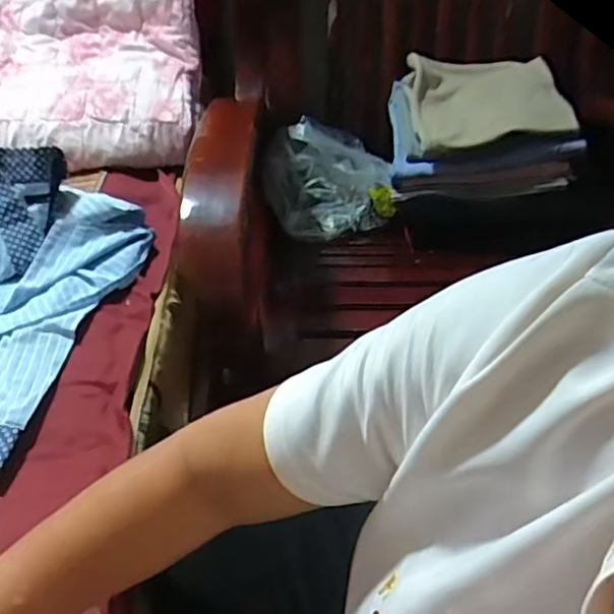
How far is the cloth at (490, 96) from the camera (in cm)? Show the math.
Edge pixels: (413, 127), (570, 103)
Real size ≈ 25.1 cm
Apparent size = √((570 - 413)² + (127 - 103)²) = 159 px
Focal length ≈ 630 px
Distance from the camera = focal length · real size / apparent size = 630 · 25.1 / 159 = 99.5 cm
